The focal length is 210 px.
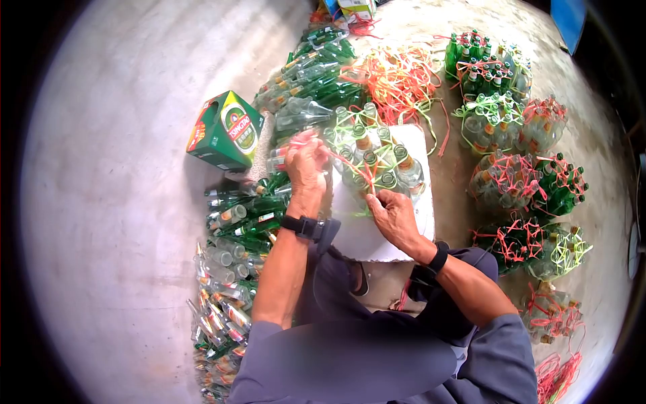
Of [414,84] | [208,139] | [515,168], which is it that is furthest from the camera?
[414,84]

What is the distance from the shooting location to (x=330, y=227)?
377 mm

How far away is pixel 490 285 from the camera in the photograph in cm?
24.4

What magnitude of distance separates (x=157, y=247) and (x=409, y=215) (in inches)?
40.40

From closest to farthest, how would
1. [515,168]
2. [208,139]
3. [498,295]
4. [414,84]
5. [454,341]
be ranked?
[498,295]
[454,341]
[515,168]
[208,139]
[414,84]

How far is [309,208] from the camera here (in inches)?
13.80

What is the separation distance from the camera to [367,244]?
2.074ft

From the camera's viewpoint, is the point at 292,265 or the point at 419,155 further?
the point at 419,155

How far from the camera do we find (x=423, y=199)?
59.6 centimetres

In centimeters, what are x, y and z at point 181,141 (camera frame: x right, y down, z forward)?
(-73.0, -28.6, 74.0)

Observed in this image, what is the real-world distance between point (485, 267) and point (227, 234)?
3.106 ft

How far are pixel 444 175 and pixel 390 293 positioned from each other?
0.543 meters

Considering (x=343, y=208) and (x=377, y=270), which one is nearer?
(x=343, y=208)

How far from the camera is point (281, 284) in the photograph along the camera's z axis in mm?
315

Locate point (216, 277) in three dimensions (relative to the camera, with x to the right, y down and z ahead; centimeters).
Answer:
(-52.5, 32.9, 74.8)

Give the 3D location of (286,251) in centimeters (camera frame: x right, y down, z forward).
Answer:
(-8.4, 8.1, 33.1)

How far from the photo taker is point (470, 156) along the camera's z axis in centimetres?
72.4

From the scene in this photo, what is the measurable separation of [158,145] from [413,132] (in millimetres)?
1040

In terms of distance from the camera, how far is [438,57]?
898mm

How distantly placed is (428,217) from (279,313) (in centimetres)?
48.9

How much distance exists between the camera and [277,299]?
0.303 metres

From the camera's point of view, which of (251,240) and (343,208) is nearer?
(343,208)

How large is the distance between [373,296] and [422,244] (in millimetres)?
589
